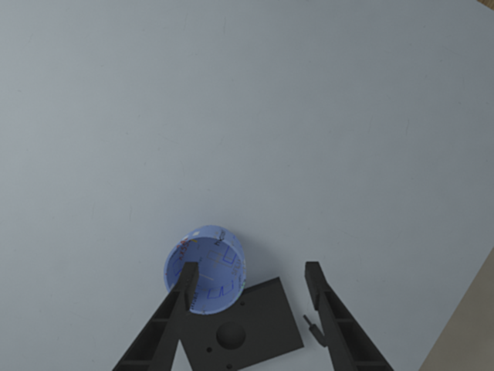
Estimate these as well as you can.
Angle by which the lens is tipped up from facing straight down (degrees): 5
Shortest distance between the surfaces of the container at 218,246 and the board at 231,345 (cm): 1.0
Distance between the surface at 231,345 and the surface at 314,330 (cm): 10.1
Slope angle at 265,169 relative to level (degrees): 0
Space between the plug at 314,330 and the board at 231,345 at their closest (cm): 1.0
